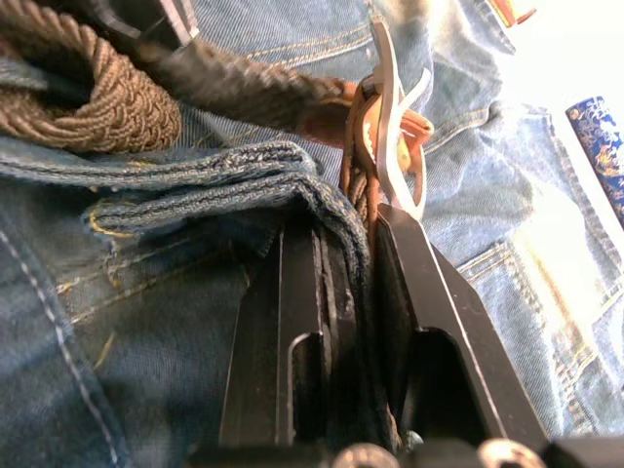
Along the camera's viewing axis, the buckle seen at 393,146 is 8 centimetres out.
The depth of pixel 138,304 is 9 centimetres.
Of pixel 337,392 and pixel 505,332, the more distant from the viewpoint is pixel 505,332.
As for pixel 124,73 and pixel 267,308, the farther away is pixel 124,73.
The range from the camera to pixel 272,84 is 10 centimetres.
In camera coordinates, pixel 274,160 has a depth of 8 centimetres.
